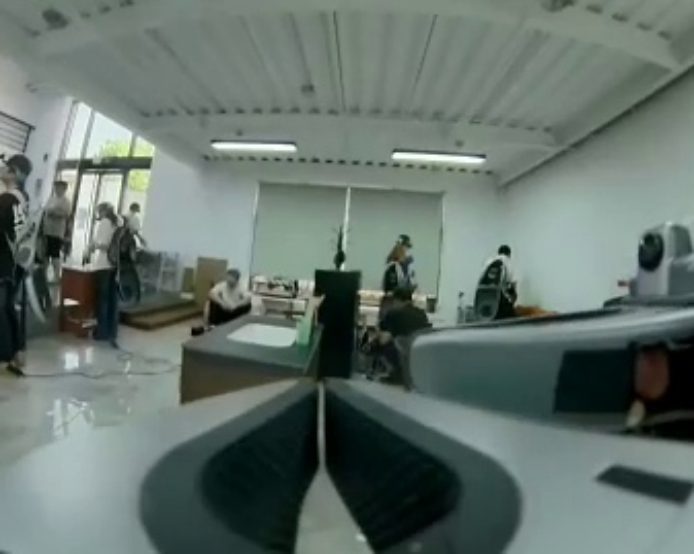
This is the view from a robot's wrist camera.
<question>I need the depth offset of the spot at [499, 178] relative to the spot at [394, 95], please.</question>
<answer>Approximately 5.4 feet.</answer>
<question>Report the depth value at the spot at [190, 363].</question>
<answer>Approximately 3.4 feet.</answer>
<question>distance from camera to the spot at [414, 71]?</question>
<answer>Approximately 7.7 feet.</answer>
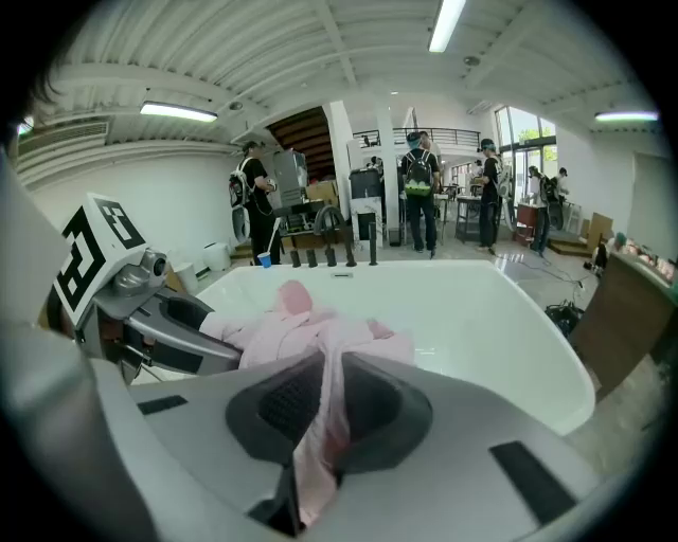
<question>I need the depth offset of the spot at [230, 255] relative to the spot at [467, 343], please.</question>
<answer>Approximately 8.5 feet.</answer>
<question>Report the depth value at the spot at [415, 178].</question>
<answer>Approximately 5.3 feet.</answer>
<question>distance from camera to the spot at [332, 188]?</question>
<answer>Approximately 8.5 feet.</answer>
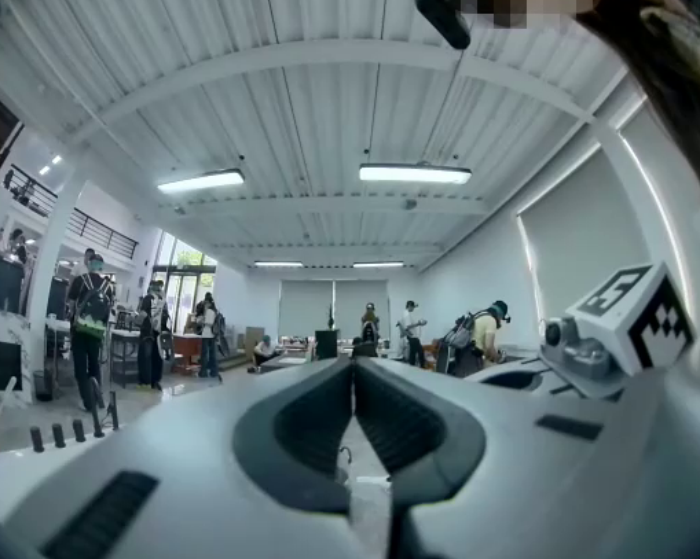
<question>I need the depth offset of the spot at [244, 368] relative to the spot at [380, 153], please.</question>
<answer>Approximately 8.3 feet.</answer>
<question>Report the depth value at the spot at [277, 153].</question>
<answer>Approximately 6.1 feet.</answer>
<question>distance from camera to the spot at [521, 223]?</question>
<answer>Approximately 7.9 feet.</answer>
